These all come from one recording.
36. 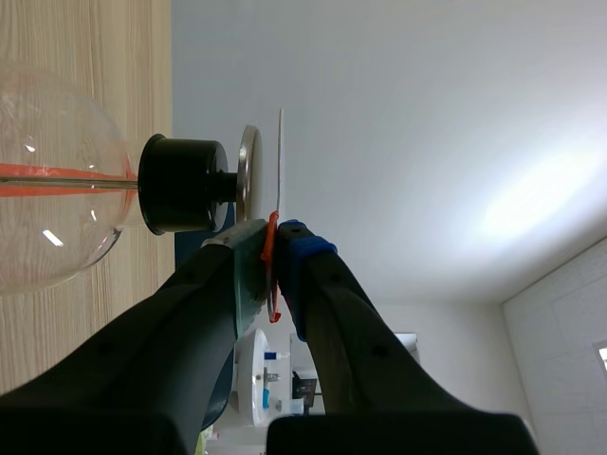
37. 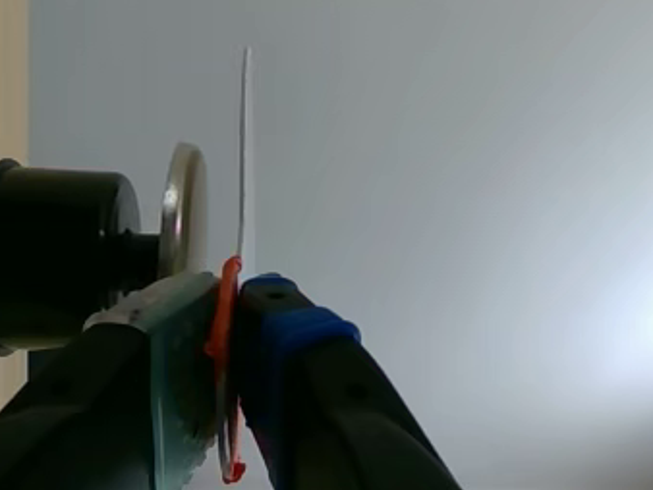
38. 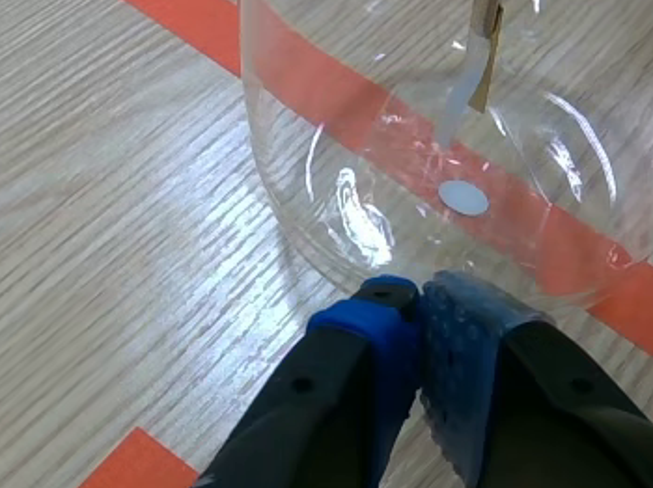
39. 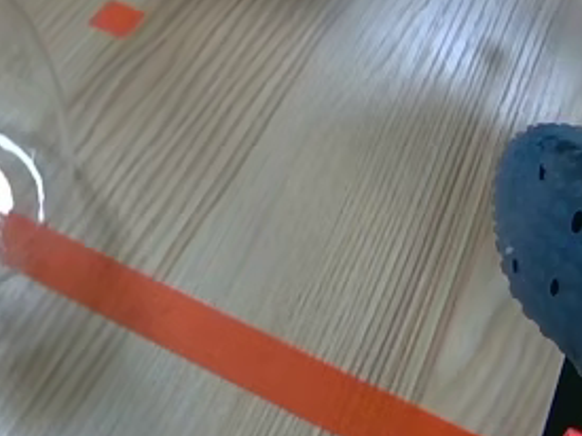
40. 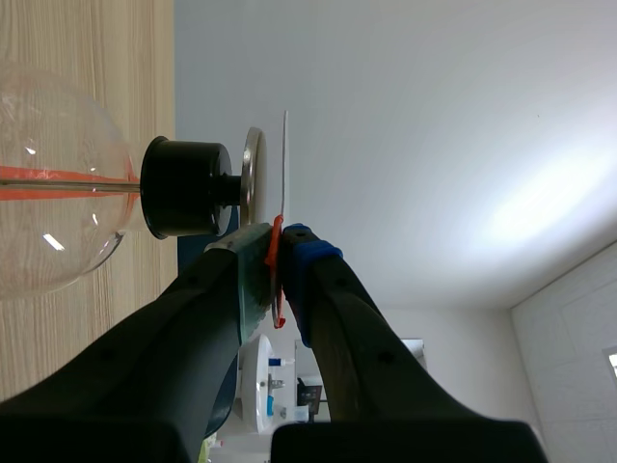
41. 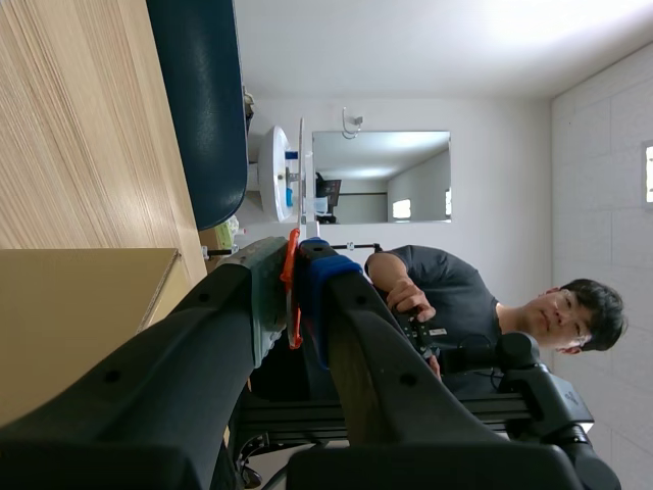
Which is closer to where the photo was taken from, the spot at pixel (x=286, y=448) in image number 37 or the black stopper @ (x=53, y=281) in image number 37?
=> spot at pixel (x=286, y=448) in image number 37
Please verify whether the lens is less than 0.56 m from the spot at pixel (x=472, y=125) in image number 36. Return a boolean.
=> False
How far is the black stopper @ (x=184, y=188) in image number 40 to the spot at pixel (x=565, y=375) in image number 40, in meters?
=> 2.78
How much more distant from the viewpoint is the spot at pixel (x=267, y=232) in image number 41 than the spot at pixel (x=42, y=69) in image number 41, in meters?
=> 2.41
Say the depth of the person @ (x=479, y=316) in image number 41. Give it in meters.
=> 1.10
